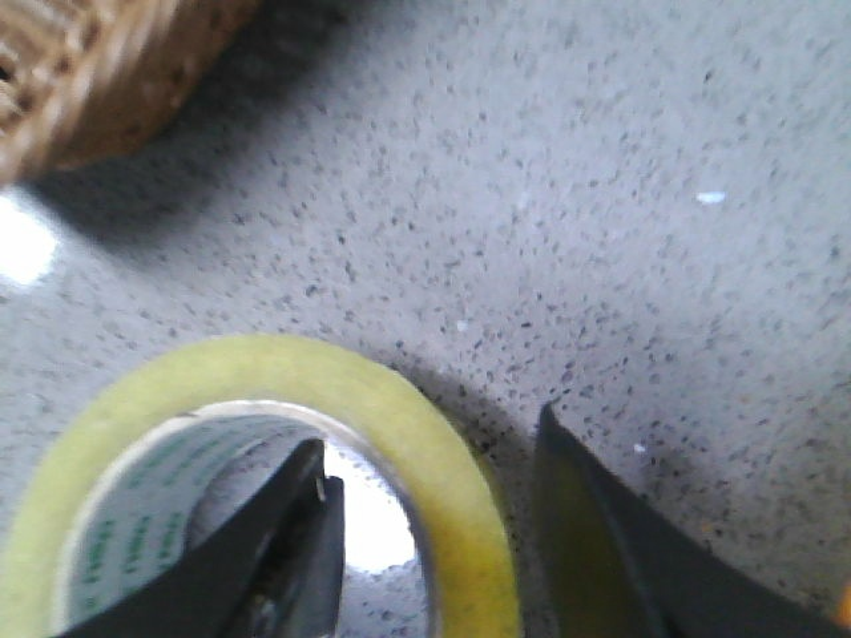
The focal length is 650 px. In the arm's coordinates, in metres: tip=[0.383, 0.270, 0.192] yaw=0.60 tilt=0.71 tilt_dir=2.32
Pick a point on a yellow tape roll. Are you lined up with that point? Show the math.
Yellow tape roll: at (317, 375)
Where the gripper would land if lowered straight down: (448, 489)
Error right in the picture ≈ -0.027 m
Error up in the picture ≈ 0.024 m
Picture right, in the arm's axes = (cos(yaw), sin(yaw)) = (cos(0.60), sin(0.60)) = (0.825, 0.565)
Picture up, in the arm's axes = (-sin(yaw), cos(yaw)) = (-0.565, 0.825)
Move = error right × picture right + error up × picture up = -0.027 × (0.825, 0.565) + 0.024 × (-0.565, 0.825) = (-0.036, 0.005) m
Goal = tip + move = (0.383, 0.270) + (-0.036, 0.005) = (0.347, 0.275) m
Distance to move = √((-0.036)² + 0.005²) = 0.036 m
Lined up (within 0.02 m)? 0.036 ≥ 0.02, so no
